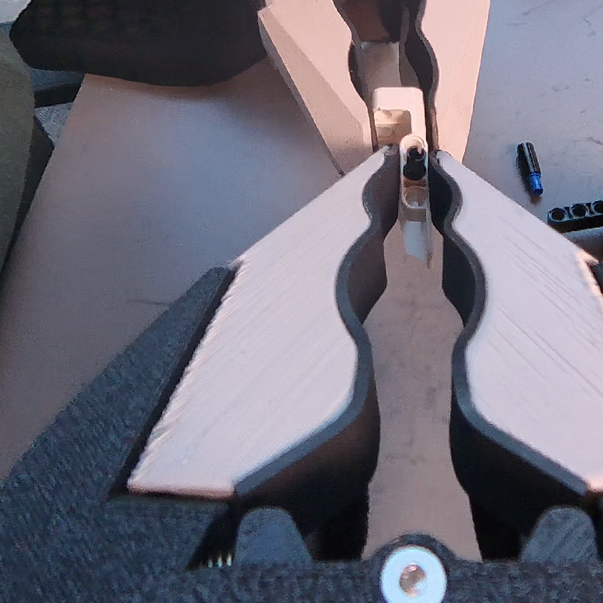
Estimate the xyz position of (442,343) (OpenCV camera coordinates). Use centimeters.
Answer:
(5.3, 1.4, 20.8)

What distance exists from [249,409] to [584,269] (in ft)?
0.18

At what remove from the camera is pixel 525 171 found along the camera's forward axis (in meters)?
0.22

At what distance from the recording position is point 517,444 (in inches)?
2.66

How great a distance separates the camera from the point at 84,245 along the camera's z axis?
0.28 m

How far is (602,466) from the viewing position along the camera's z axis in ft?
0.21

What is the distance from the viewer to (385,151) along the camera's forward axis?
131 mm

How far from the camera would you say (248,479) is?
0.231ft

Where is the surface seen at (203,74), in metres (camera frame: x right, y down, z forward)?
(-0.048, -0.120, 0.299)

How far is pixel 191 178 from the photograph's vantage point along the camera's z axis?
11.00 inches

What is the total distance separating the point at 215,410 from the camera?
0.258ft

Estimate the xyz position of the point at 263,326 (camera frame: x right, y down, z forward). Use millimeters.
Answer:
(-4, 3, 88)

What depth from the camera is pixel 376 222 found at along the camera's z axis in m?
0.11
